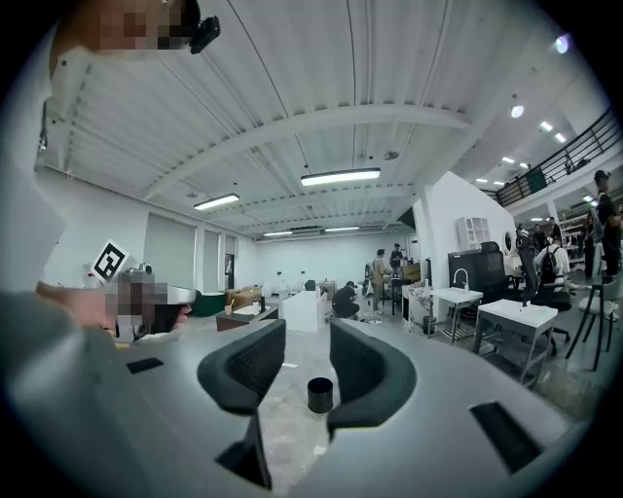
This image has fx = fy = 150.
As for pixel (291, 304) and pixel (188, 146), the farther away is pixel (291, 304).
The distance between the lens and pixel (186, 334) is 7 feet.
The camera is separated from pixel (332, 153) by 6 feet.
